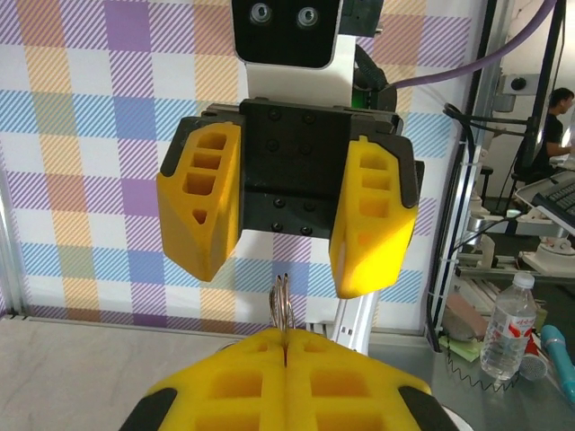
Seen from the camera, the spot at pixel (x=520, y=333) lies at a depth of 67.2 centimeters.
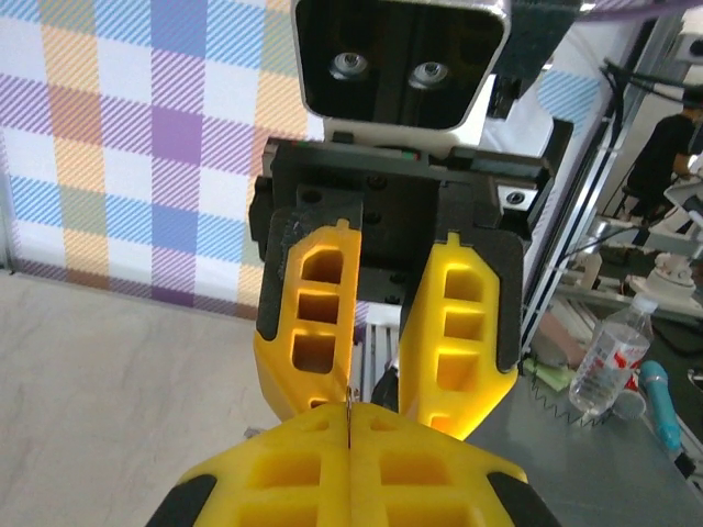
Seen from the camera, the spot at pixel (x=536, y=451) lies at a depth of 64.4 centimeters.
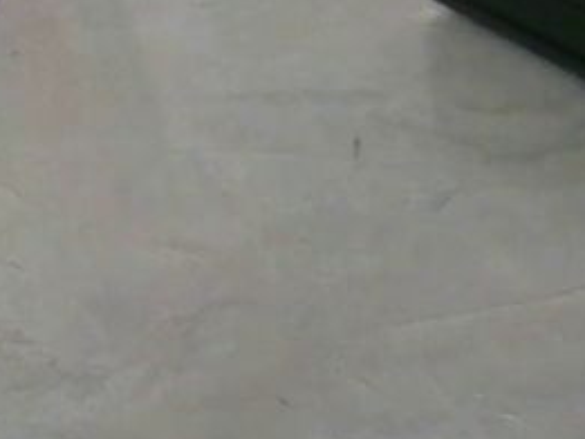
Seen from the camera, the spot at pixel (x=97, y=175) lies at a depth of 33.6 centimeters.
